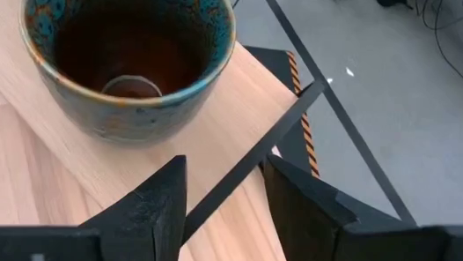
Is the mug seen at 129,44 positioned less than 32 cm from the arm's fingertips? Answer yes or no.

Yes.

